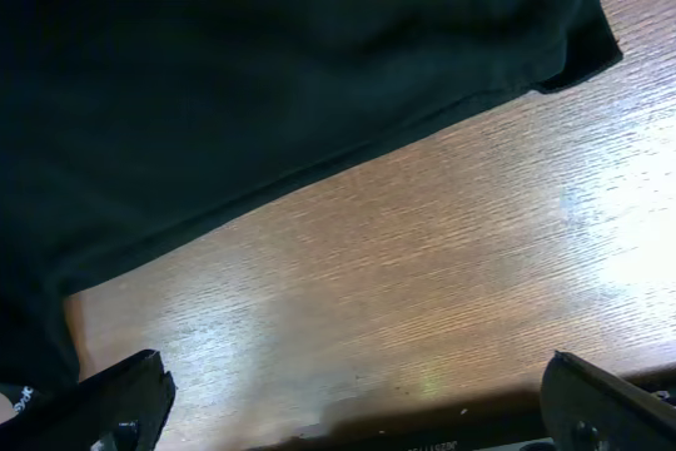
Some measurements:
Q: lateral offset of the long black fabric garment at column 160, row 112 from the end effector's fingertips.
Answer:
10.9 centimeters to the left
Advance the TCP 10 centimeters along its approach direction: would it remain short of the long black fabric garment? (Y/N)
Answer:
Y
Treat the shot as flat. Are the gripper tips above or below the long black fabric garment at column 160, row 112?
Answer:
below
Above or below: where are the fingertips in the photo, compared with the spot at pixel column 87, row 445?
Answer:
above
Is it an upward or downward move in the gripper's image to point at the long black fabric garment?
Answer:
up
